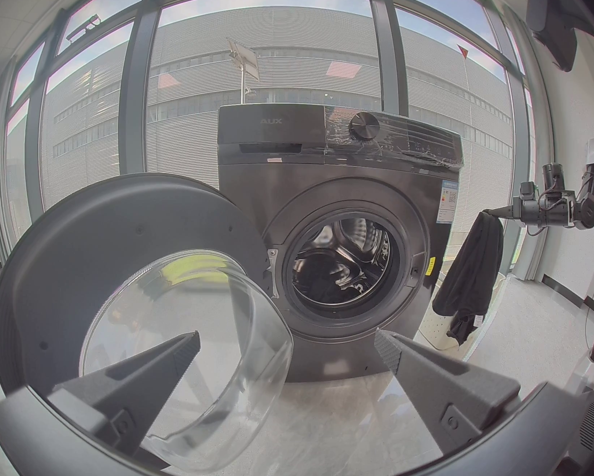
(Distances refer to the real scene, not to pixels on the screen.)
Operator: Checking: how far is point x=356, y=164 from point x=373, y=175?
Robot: 1.7 in.
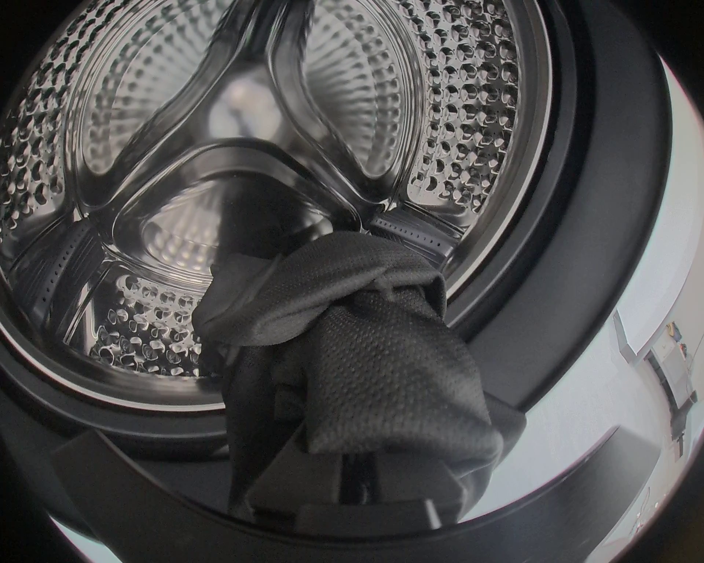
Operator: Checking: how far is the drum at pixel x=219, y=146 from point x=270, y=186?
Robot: 3.2 in.
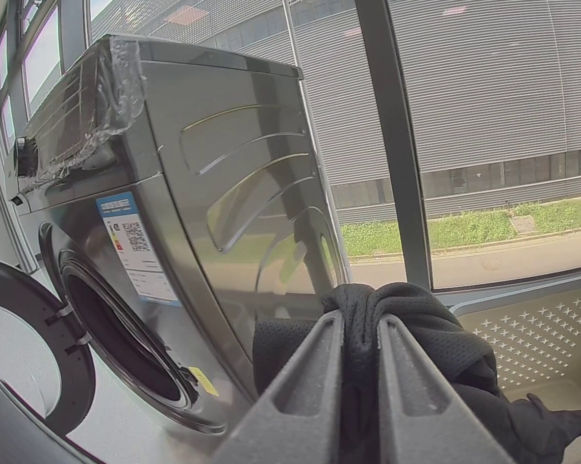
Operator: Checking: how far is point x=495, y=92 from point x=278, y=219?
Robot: 27.5 in.
